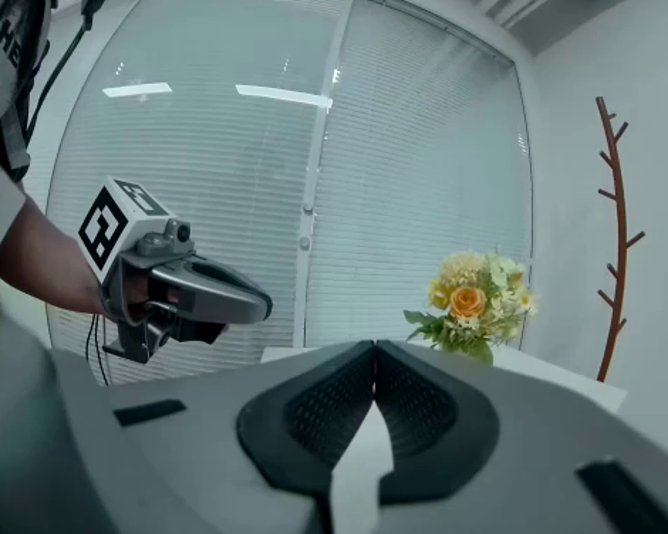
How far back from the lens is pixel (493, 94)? 77.6 centimetres
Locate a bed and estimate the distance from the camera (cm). Not in frame
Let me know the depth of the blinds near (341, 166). 69.4 centimetres
